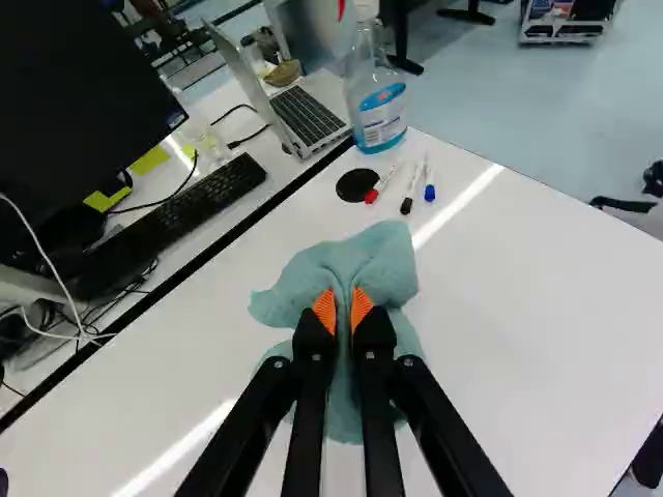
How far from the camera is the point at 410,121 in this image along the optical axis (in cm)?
174.6

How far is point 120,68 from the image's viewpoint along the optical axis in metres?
0.369

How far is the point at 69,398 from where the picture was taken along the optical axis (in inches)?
15.74

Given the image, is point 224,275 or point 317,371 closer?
point 317,371

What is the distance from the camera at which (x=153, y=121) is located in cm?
44.0

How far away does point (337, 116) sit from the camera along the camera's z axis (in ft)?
1.868

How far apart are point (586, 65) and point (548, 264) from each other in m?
2.343

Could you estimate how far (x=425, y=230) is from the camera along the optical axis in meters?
0.406

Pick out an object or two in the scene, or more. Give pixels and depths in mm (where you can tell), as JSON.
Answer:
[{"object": "green towel", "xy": [385, 259]}, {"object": "spray bottle", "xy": [378, 109], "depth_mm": 439}, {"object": "white table", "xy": [528, 311], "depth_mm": 316}, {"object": "black disc", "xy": [356, 185], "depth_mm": 483}]

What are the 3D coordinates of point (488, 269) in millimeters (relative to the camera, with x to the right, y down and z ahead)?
(210, 16, 353)

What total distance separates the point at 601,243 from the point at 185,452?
62.7cm

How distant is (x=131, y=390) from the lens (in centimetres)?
38.2

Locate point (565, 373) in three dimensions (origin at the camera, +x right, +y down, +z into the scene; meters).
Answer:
(0.255, 0.131, 0.278)

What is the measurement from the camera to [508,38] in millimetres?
1965

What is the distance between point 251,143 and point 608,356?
757 millimetres

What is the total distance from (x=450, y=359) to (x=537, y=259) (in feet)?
0.621

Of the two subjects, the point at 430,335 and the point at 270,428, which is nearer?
the point at 270,428

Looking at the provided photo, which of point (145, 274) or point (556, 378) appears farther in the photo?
point (145, 274)
